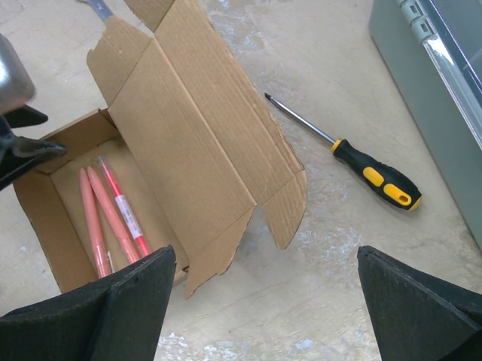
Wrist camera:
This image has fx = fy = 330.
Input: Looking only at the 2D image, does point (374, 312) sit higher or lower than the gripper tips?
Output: In the 2D image, point (374, 312) appears lower than the gripper tips.
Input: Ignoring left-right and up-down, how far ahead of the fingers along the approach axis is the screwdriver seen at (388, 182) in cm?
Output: Looks like 13.9 centimetres.
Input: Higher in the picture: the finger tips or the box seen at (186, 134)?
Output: In the picture, the box seen at (186, 134) appears higher than the finger tips.
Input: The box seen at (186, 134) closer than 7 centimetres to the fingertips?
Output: no
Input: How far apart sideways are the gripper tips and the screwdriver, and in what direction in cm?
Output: About 11.7 centimetres to the right.
